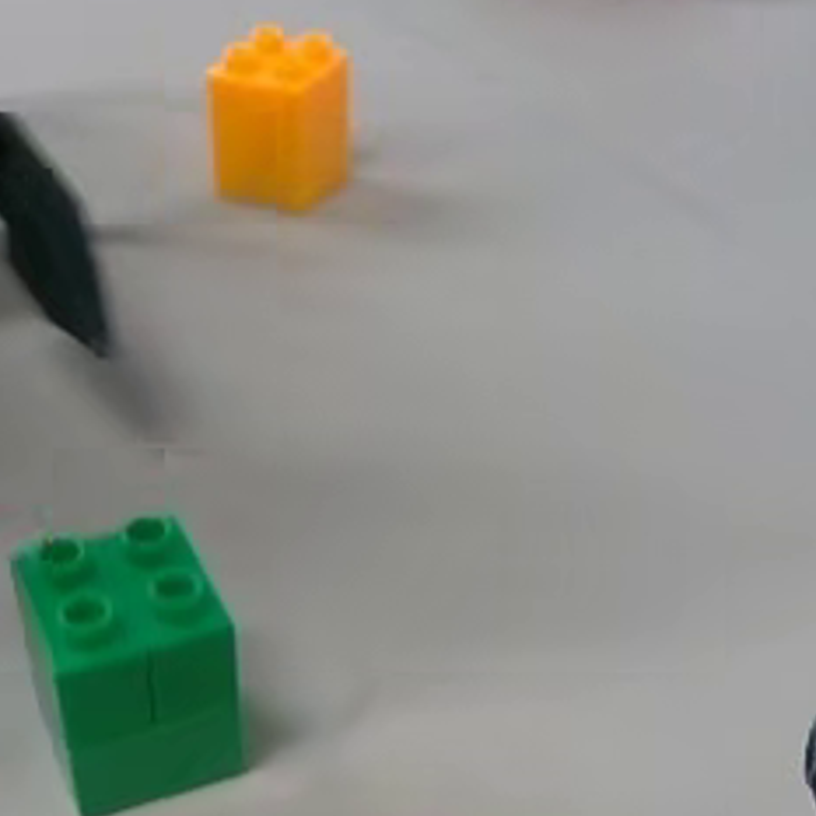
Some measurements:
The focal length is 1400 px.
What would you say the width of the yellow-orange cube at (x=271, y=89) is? About 1.6 inches
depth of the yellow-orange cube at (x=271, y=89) About 15.0 inches
